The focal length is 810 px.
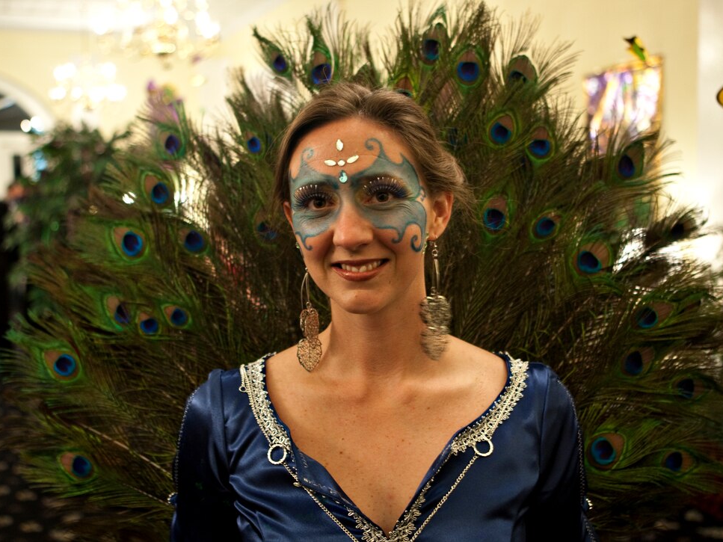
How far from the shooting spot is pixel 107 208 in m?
2.05

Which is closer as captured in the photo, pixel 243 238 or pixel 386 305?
pixel 386 305

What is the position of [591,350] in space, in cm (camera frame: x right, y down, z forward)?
(53, 18, 184)

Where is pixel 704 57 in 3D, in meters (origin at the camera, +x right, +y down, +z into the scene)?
(1.72, -1.07, 4.03)

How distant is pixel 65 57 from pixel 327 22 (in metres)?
11.2

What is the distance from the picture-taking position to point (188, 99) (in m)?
12.4

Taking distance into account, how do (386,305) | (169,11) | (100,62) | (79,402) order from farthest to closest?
(100,62), (169,11), (79,402), (386,305)

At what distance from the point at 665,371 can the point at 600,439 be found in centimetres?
21

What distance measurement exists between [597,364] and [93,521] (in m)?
1.19

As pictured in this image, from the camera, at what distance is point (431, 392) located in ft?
4.22

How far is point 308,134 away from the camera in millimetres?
1246

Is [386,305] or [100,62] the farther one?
[100,62]

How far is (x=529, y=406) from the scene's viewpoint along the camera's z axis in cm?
128

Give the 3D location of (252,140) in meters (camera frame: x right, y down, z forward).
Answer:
(-0.26, -0.32, 1.96)

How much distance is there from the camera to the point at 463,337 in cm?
193

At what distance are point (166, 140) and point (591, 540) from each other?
1.36 meters

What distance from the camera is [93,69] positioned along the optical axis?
878 cm

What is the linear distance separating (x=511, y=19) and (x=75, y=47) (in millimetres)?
11338

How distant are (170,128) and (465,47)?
0.76 meters

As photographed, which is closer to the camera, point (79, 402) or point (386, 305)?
point (386, 305)

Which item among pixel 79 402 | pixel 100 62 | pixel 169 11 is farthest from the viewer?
pixel 100 62

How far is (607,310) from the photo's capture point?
6.06 feet

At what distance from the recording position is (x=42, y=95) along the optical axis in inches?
469
